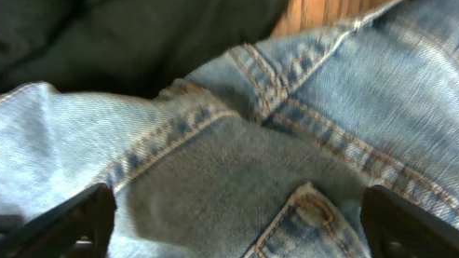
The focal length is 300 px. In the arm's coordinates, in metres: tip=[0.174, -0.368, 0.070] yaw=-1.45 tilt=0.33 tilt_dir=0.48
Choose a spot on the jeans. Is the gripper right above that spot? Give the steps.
Jeans: at (385, 100)
Spot straight below the gripper: (239, 189)
Error right in the image ≈ 0.051 m
Error up in the image ≈ 0.029 m
Image right, in the arm's axes = (cos(yaw), sin(yaw)) = (cos(-1.45), sin(-1.45)) = (0.121, -0.993)
Image up, in the arm's axes = (-sin(yaw), cos(yaw)) = (0.993, 0.121)
Move = error right × image right + error up × image up = 0.051 × (0.121, -0.993) + 0.029 × (0.993, 0.121) = (0.035, -0.047) m
Goal = tip + move = (0.174, -0.368) + (0.035, -0.047) = (0.209, -0.415) m
Distance to move = √(0.035² + (-0.047)²) = 0.059 m
Lined up (within 0.02 m)? 0.059 ≥ 0.02, so no
